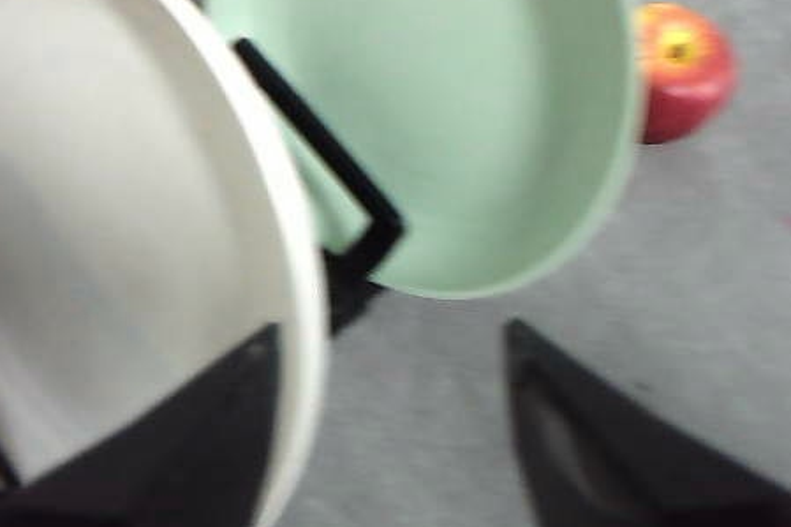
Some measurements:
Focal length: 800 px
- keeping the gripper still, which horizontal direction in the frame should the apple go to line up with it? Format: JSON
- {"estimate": "left"}
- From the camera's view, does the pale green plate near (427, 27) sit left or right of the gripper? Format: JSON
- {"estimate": "right"}
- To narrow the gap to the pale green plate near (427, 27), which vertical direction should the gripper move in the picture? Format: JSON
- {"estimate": "up"}
